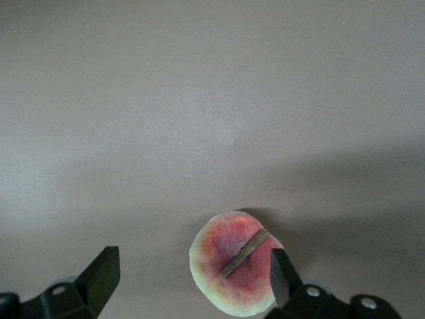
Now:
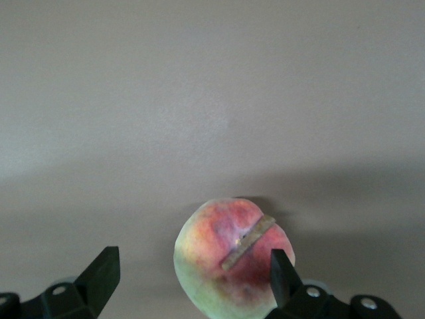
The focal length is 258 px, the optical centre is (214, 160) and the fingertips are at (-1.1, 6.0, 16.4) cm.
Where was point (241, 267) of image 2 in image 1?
[236, 275]
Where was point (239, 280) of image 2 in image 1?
[233, 286]
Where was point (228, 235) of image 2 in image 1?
[227, 249]
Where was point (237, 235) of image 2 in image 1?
[235, 248]
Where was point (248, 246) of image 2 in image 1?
[243, 258]
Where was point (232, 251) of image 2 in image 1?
[229, 262]
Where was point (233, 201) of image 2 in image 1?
[235, 216]
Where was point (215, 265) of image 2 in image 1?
[215, 273]
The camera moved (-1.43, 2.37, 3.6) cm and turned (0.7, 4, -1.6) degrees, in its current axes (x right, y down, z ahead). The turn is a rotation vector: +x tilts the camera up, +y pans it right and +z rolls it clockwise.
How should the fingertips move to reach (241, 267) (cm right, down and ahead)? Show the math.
Match in image 1: (236, 275)
Lens distortion: small
Corrected for the turn = (236, 275) rotated by (-0.7, -4, 1.6) degrees = (215, 279)
Shift in x = 215 - 241 = -26 px
Pixels from centre = 215 - 214 = 1 px
Depth = (focal length · move right - pixels from centre · move ahead) / shift = (258 · (-1.43) - 1 · 3.6) / (-26) = (-368.94 - 3.6) / (-26) = -372.54 / (-26) = 14.3 cm
Right of the camera = (x - centre x) · depth / focal length = (241 - 214) · 14.3 / 258 = 1.5 cm
Down from the camera = (y - centre y) · depth / focal length = (267 - 160) · 14.3 / 258 = 5.9 cm
From the fingertips = (right, down, depth) - fingertips = (1.5, 5.9, 14.3) - (-1.1, 6.0, 16.4) = (2.6, -0.1, -2.1) cm
Between the fingers? maybe
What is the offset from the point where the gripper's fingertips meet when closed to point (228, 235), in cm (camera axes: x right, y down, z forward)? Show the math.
Match in image 1: (227, 249)
Lens distortion: small
Corrected for the turn = (227, 249) rotated by (-0.7, -4, 1.6) degrees = (206, 253)
Shift in x = 206 - 228 = -22 px
Pixels from centre = 206 - 214 = -8 px
Depth = (focal length · move right - pixels from centre · move ahead) / shift = (258 · (-1.43) - (-8) · 3.6) / (-22) = (-368.94 - (-28.8)) / (-22) = -340.14 / (-22) = 15.5 cm
Right of the camera = (x - centre x) · depth / focal length = (228 - 214) · 15.5 / 258 = 0.8 cm
Down from the camera = (y - centre y) · depth / focal length = (235 - 160) · 15.5 / 258 = 4.5 cm
From the fingertips = (right, down, depth) - fingertips = (0.8, 4.5, 15.5) - (-1.1, 6.0, 16.4) = (1.9, -1.5, -0.9) cm
Between the fingers? maybe
